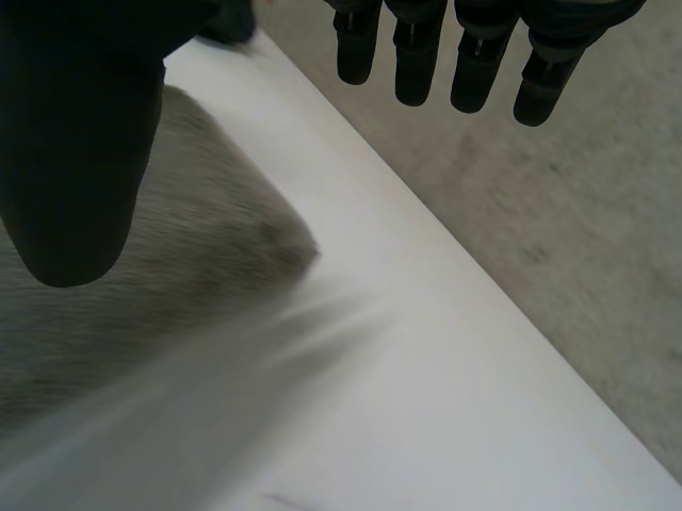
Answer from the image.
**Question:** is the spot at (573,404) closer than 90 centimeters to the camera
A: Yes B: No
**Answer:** A

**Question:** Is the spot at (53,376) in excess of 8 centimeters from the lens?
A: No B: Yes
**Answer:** B

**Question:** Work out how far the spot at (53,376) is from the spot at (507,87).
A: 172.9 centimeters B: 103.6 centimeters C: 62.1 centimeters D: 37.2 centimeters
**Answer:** C

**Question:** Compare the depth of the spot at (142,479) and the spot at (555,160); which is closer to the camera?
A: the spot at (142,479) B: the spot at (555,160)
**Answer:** A

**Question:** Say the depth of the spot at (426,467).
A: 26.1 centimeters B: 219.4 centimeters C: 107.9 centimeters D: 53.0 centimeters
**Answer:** A

